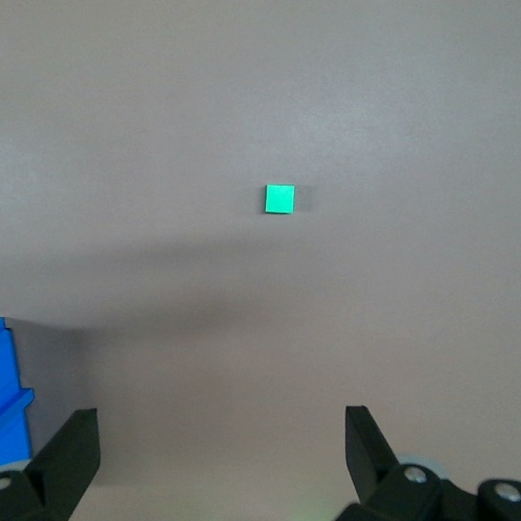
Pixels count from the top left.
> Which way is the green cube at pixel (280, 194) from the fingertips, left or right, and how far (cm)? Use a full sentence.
The horizontal offset in the image from the tool tip to the green cube at pixel (280, 194) is 5.3 centimetres to the right.
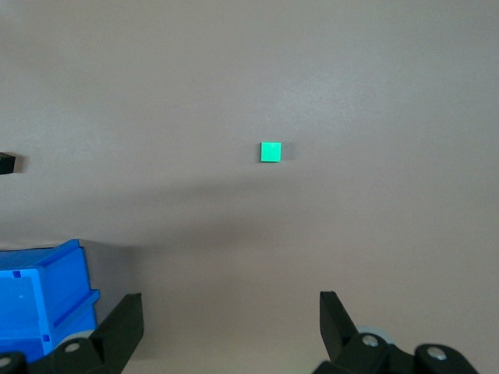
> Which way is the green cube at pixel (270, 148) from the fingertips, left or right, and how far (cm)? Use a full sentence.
The horizontal offset in the image from the tool tip to the green cube at pixel (270, 148) is 5.0 centimetres to the right.
